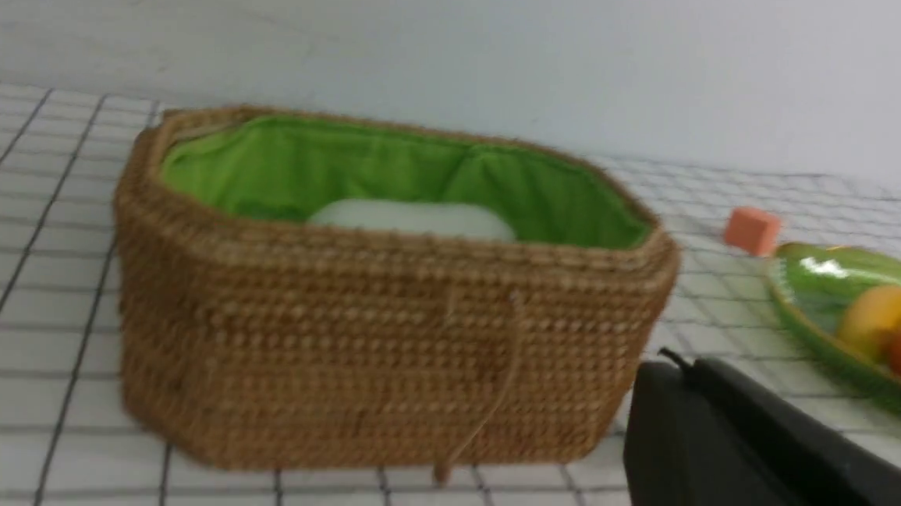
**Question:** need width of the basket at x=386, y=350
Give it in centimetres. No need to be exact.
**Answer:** approx. 23 cm

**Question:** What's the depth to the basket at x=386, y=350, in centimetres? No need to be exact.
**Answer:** approx. 28 cm

